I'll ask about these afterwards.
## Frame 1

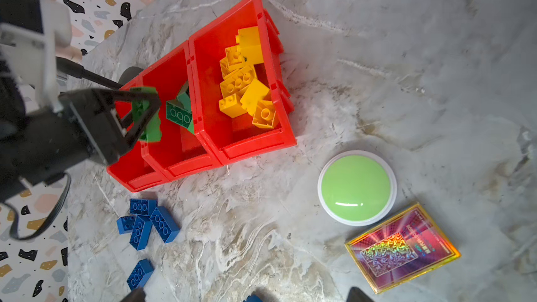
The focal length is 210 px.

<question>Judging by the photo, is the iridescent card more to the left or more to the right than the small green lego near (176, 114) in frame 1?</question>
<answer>Right.</answer>
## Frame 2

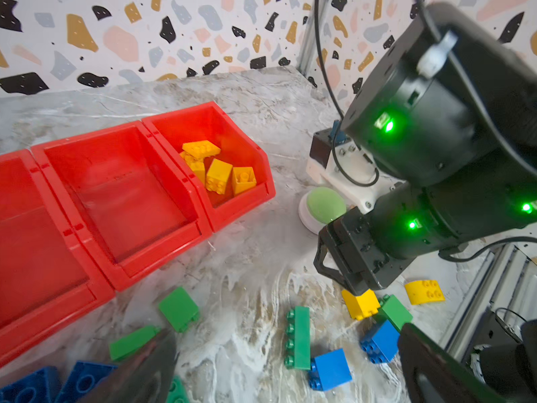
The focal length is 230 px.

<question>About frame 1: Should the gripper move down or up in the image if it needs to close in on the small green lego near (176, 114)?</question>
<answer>Up.</answer>
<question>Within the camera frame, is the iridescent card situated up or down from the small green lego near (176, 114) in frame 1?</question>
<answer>Down.</answer>
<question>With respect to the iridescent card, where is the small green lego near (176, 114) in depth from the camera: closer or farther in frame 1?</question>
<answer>Farther.</answer>
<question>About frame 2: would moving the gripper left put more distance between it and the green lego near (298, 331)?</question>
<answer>Yep.</answer>
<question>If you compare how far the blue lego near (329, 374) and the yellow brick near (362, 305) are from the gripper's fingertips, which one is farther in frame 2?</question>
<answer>The yellow brick.</answer>
